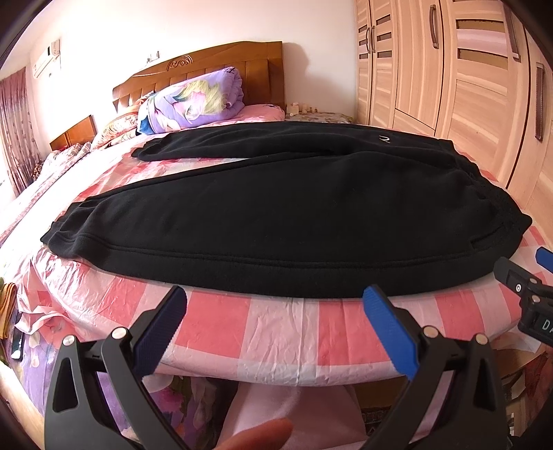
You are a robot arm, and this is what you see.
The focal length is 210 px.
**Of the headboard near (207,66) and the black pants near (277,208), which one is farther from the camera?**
The headboard

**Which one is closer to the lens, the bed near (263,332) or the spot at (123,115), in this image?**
The bed near (263,332)

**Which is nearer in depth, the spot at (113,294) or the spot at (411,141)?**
The spot at (113,294)

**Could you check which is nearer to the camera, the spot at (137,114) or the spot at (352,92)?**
The spot at (137,114)

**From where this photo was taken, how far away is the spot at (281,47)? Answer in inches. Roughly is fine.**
49 inches

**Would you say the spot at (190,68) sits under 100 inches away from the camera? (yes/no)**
Yes

